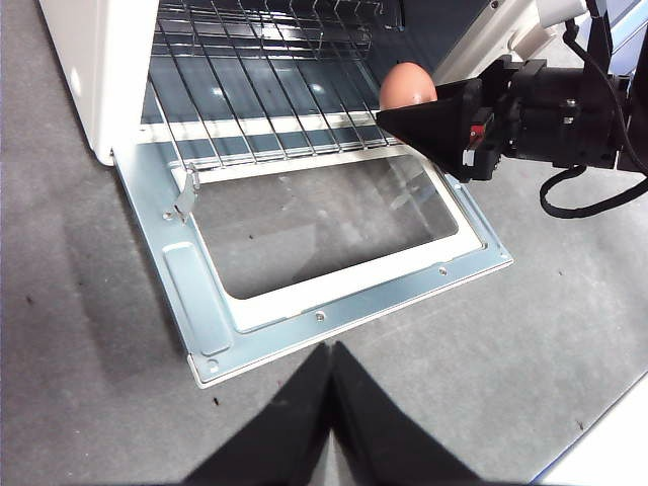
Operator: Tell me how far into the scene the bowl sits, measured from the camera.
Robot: I'd need a view that shows the bowl, and this one doesn't.
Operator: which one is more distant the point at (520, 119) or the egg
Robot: The egg is more distant.
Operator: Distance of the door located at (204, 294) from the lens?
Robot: It's roughly 273 millimeters from the lens.
